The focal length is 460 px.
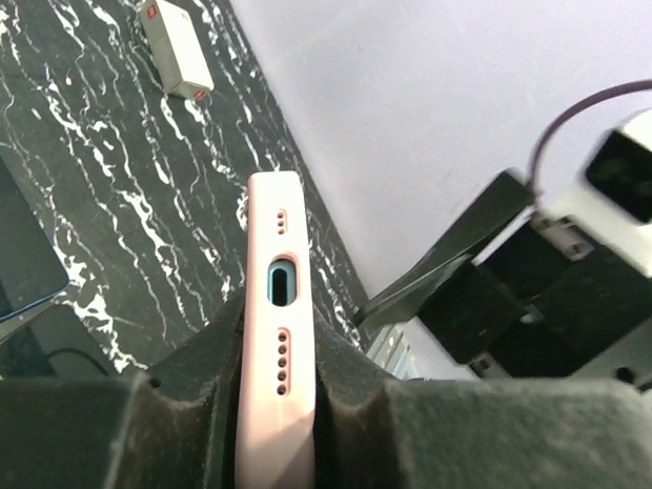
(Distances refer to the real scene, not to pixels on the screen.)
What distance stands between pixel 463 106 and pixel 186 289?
50.1 cm

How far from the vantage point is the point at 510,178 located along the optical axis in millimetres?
250

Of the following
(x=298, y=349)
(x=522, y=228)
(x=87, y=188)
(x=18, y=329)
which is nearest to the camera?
(x=298, y=349)

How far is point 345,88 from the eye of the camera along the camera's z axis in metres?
0.760

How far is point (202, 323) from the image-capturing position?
1.447ft

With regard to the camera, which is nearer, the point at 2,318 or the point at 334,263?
the point at 2,318

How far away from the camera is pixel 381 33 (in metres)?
0.717

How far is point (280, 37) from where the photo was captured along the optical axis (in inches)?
30.52

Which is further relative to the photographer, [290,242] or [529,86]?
[529,86]

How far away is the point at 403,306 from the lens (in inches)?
9.30

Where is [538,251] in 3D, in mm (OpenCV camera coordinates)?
(113, 4, 255)

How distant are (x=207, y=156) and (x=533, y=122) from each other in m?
0.464

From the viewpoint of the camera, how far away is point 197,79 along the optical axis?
1.729ft

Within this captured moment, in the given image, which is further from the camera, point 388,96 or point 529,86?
point 388,96

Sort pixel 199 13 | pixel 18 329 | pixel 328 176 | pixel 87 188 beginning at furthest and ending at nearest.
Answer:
1. pixel 328 176
2. pixel 199 13
3. pixel 87 188
4. pixel 18 329

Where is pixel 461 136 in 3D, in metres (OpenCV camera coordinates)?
(0.204, -0.166, 0.718)

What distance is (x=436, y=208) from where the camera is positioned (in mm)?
761

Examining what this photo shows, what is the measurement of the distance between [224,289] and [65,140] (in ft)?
0.703

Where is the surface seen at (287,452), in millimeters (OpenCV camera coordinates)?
(-6, 30, 64)

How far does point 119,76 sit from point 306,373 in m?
0.488

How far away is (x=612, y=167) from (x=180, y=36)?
477mm

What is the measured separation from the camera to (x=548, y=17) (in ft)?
2.090

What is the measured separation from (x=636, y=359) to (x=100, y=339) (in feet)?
1.112
